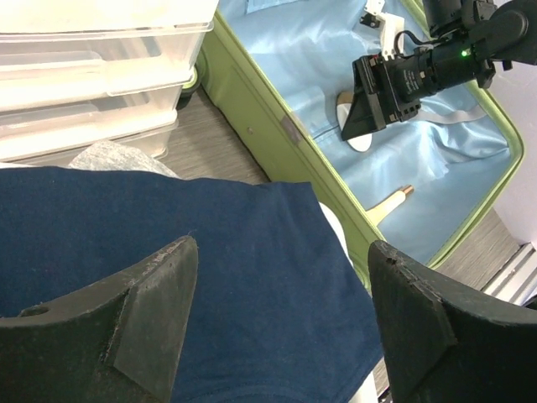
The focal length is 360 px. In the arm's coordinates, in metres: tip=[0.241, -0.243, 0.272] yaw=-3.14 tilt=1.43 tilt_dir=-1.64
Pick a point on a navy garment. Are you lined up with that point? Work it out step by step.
Navy garment: at (42, 228)
Where the gripper would land if lowered straight down: (204, 309)
Offset right in the image ≈ -0.102 m
Offset up in the image ≈ 0.033 m
Image right, in the arm's axes = (cos(yaw), sin(yaw)) = (cos(-3.14), sin(-3.14)) = (-1.000, -0.002)
Image up, in the arm's axes = (-sin(yaw), cos(yaw)) = (0.002, -1.000)
Move = offset right × image right + offset up × image up = -0.102 × (-1.000, -0.002) + 0.033 × (0.002, -1.000) = (0.102, -0.033) m
New position = tip + move = (0.241, -0.243) + (0.102, -0.033) = (0.343, -0.276) m
Distance to move = √(0.102² + (-0.033)²) = 0.107 m
Lined up (within 0.02 m)? 0.107 ≥ 0.02, so no
